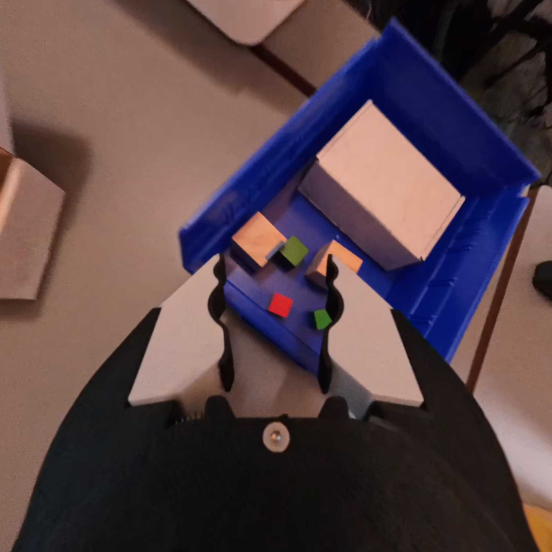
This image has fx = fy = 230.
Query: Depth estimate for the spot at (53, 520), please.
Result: It's roughly 0.042 meters from the lens.
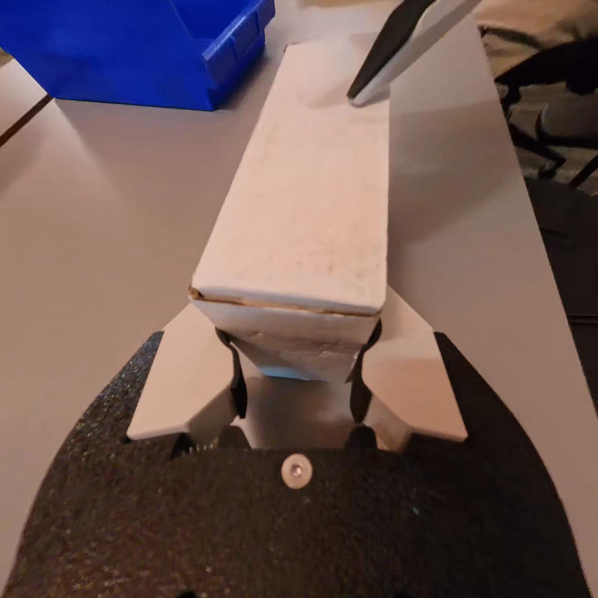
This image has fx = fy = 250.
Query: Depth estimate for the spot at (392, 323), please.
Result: It's roughly 0.095 meters from the lens.
